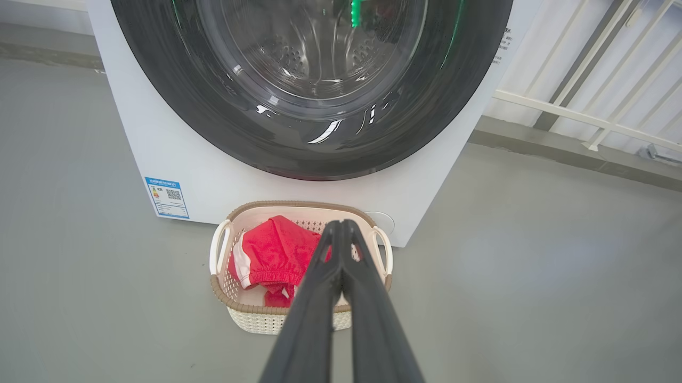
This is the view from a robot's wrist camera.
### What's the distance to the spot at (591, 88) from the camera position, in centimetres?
124.6 centimetres

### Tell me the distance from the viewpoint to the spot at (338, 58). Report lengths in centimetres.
40.2 centimetres

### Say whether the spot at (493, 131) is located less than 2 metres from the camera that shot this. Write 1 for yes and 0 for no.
1

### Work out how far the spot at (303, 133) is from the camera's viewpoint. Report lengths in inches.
16.4 inches

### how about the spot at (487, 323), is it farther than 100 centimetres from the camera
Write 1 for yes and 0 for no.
0

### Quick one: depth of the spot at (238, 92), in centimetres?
38.8 centimetres

